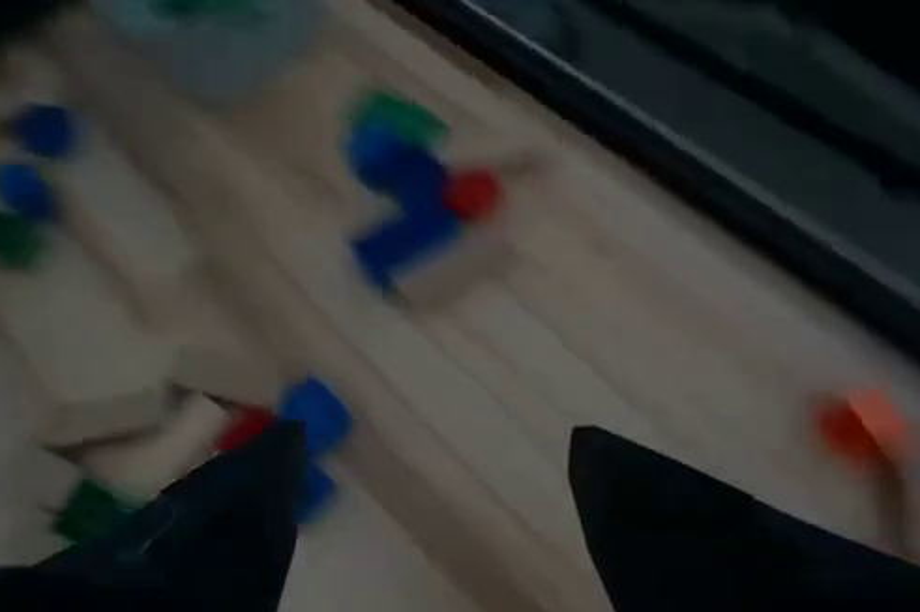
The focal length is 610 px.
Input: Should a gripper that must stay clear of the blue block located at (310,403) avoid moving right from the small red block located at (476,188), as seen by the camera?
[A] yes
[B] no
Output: B
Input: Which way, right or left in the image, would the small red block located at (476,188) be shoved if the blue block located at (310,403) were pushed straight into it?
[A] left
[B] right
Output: B
